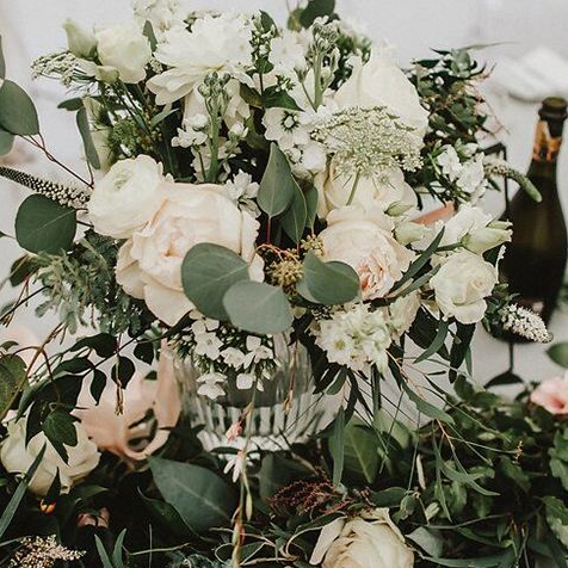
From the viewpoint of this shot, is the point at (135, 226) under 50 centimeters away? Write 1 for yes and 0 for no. 0
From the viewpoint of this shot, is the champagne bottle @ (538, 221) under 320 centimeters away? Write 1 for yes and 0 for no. 1
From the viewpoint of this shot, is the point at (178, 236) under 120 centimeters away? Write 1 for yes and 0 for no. 1
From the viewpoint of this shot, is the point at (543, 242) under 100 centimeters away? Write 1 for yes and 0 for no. 0
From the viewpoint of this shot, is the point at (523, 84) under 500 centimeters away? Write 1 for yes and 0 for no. 1
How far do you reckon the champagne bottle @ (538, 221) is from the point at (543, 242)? Looks like 29 millimeters.
